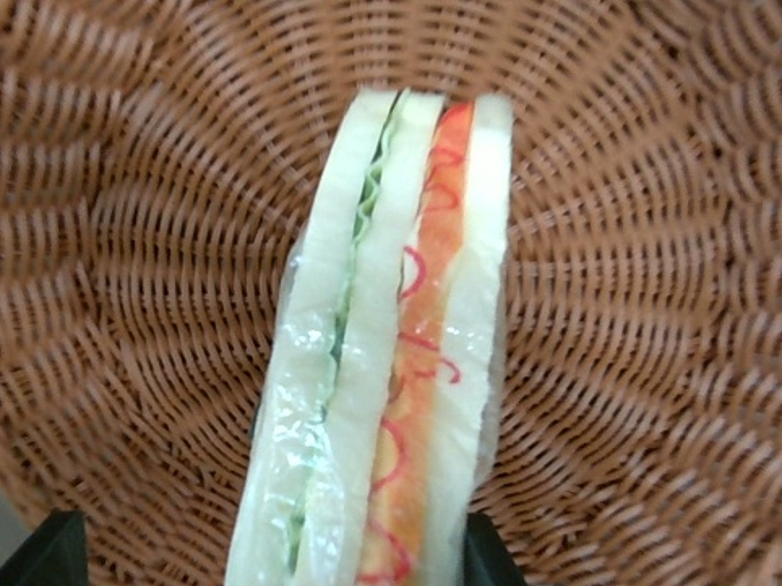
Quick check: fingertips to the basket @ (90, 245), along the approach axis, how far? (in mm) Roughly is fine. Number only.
77
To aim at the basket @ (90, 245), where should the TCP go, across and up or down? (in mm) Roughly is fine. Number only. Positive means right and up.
(-72, 68)
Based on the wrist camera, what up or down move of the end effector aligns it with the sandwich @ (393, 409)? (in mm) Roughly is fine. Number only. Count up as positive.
35
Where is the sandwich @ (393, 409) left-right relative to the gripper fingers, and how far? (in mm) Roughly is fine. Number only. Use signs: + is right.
28
